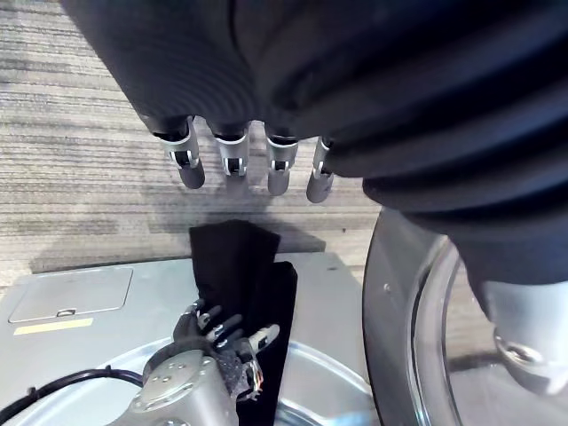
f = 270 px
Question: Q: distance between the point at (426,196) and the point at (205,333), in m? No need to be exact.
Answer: Just about 0.30 m.

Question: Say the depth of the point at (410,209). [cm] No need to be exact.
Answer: The point at (410,209) sits about 7 cm away.

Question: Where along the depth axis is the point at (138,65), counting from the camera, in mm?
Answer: It's 64 mm away.

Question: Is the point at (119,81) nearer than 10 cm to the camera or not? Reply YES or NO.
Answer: YES

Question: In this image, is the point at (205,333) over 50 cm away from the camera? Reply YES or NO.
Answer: NO

